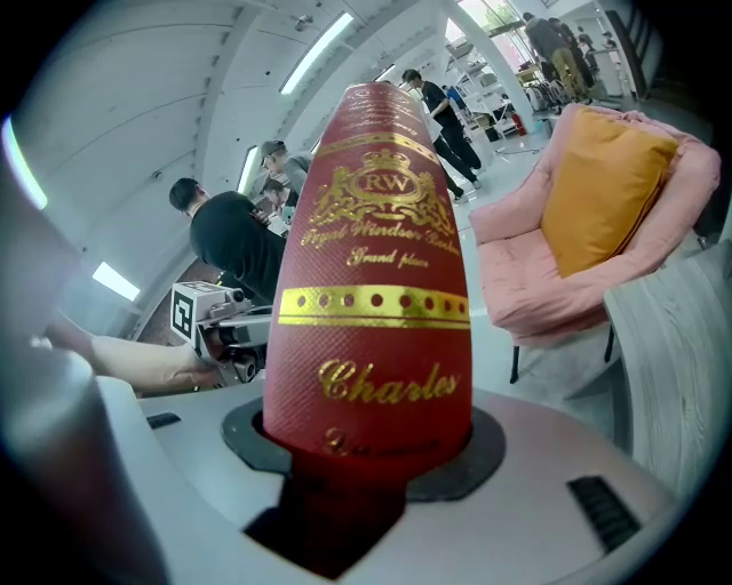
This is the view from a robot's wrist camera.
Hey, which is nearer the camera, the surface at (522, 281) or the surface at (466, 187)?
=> The surface at (522, 281) is nearer the lens.
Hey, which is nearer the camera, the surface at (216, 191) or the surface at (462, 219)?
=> The surface at (462, 219) is nearer the lens.
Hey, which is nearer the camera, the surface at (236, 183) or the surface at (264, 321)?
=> The surface at (264, 321) is nearer the lens.
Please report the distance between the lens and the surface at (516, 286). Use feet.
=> Looks like 1.8 ft.
